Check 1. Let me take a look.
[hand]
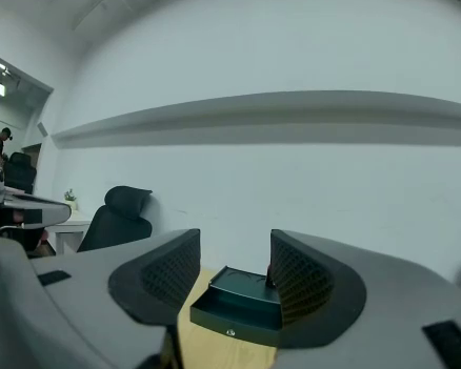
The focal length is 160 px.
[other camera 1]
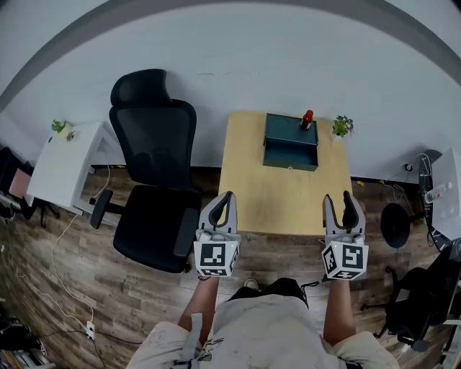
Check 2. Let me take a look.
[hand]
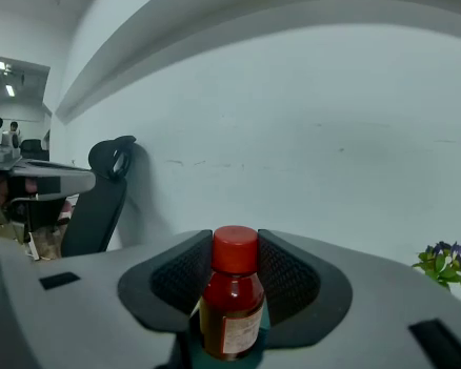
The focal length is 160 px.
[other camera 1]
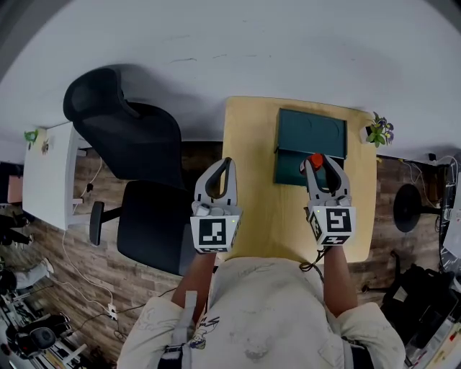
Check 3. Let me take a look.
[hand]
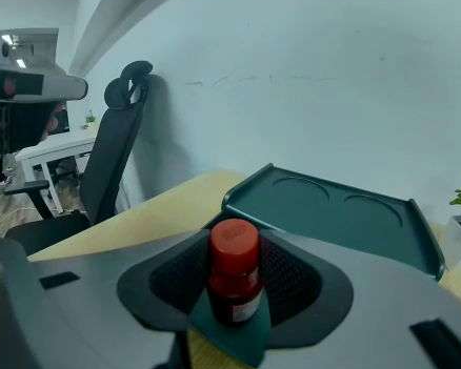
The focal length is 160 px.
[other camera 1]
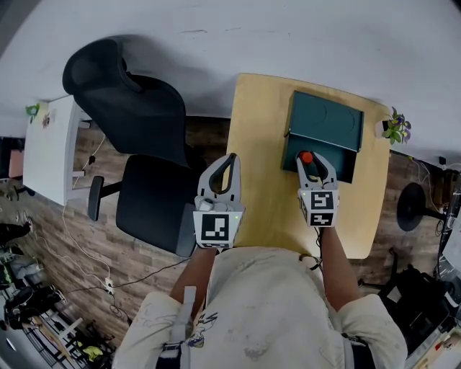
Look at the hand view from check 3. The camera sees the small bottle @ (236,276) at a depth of 107 mm.
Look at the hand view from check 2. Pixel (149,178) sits 575 mm from the camera.
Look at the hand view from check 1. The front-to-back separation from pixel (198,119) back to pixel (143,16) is 181 mm.
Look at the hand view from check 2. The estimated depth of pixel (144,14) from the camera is 302 mm.
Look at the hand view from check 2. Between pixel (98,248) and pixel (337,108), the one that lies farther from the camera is pixel (98,248).
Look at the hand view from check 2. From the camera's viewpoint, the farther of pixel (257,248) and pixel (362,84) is pixel (362,84).
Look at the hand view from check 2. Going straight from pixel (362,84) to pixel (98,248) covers 753 mm.
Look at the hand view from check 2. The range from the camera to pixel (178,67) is 428 mm.
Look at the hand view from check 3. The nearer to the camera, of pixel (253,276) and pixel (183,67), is pixel (253,276).
